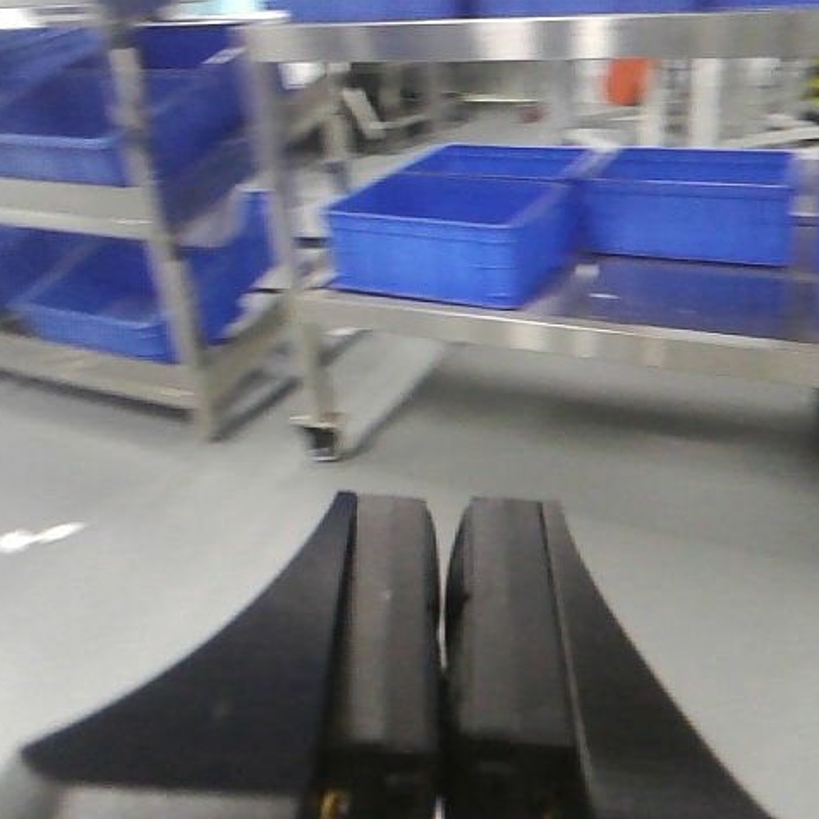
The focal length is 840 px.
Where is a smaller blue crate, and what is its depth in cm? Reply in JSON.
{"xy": [481, 242], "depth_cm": 158.3}
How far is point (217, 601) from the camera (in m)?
1.441
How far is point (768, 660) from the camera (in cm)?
125.6
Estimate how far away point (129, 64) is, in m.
1.592
